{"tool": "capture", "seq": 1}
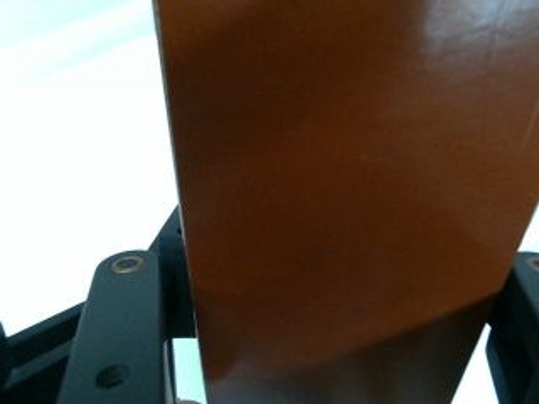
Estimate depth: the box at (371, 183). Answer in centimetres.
5.5 cm
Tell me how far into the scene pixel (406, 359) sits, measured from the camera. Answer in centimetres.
7.6 cm
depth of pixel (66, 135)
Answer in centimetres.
17.0 cm
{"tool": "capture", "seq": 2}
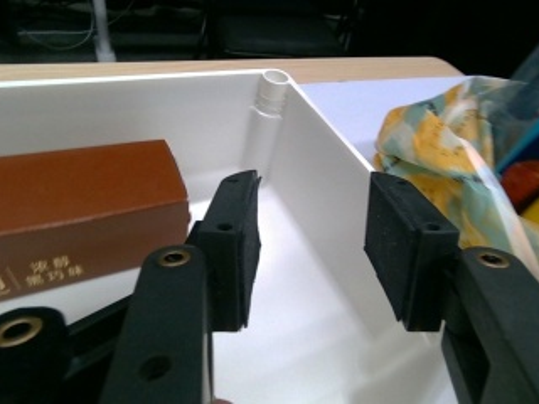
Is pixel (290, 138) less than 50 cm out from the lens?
yes
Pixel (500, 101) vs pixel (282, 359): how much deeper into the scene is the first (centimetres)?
2.9 cm
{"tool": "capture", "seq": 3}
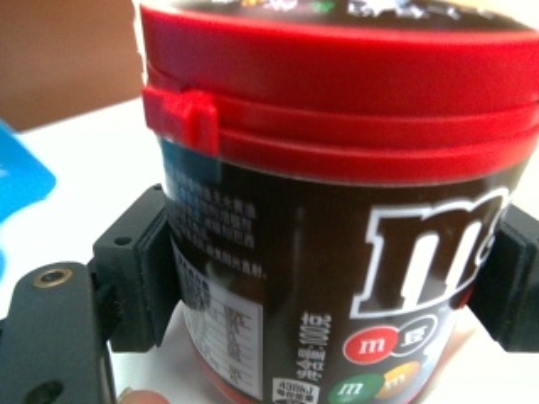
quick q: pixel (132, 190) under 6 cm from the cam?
no
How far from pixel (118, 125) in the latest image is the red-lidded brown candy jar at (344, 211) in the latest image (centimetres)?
13.3 cm
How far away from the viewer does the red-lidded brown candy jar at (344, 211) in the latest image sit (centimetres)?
4.5 cm
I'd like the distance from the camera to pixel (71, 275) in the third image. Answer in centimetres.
6.9 cm
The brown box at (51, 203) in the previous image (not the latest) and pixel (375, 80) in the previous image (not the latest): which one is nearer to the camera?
the brown box at (51, 203) in the previous image (not the latest)
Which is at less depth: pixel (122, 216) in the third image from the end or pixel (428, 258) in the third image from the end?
pixel (428, 258) in the third image from the end
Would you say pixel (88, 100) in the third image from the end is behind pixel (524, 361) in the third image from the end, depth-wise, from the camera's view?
yes
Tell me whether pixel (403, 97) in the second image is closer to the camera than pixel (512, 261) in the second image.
no
